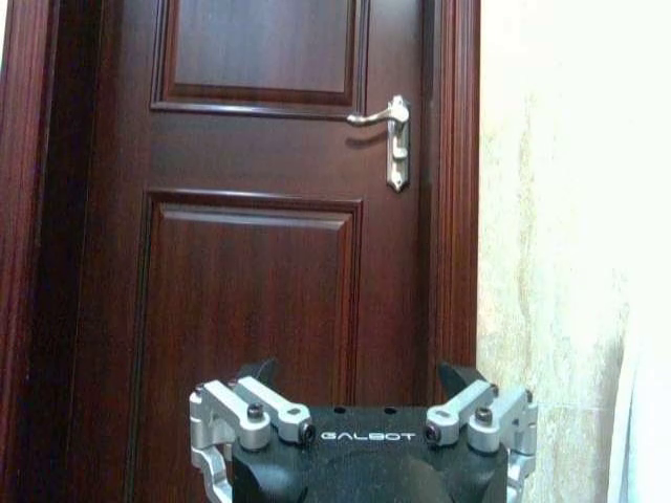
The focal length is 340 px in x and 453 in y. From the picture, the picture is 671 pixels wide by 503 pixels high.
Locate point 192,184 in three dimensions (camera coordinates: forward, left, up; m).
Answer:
(0.689, 0.295, 0.108)

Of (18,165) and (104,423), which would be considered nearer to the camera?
(18,165)

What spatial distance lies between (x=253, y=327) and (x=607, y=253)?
637mm

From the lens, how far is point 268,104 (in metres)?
0.70

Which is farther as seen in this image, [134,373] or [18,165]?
[134,373]

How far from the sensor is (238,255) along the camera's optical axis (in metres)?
0.68

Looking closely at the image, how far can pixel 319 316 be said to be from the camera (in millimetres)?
670

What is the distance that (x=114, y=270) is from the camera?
2.221ft

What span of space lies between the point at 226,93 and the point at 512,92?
54.4cm

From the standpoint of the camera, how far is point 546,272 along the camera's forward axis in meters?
0.57

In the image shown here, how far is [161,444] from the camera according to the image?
0.66 meters

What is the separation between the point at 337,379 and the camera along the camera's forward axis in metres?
0.66

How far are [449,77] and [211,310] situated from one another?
548 millimetres

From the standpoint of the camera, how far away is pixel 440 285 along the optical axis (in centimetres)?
56.7

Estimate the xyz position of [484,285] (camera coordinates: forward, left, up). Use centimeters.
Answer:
(57.3, -24.5, -3.6)

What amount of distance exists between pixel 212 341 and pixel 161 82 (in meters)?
0.41

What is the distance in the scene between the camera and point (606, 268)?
1.871ft

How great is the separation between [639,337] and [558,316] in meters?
0.13

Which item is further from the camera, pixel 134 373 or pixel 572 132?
pixel 134 373

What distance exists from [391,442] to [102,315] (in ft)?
2.39

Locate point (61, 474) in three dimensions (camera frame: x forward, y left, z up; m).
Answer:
(0.644, 0.521, -0.307)
